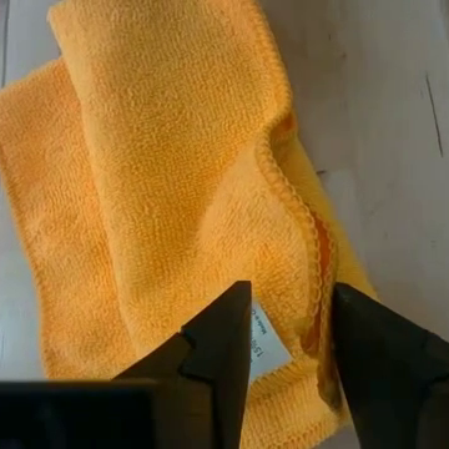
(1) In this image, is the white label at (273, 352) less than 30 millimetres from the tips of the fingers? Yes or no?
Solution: yes
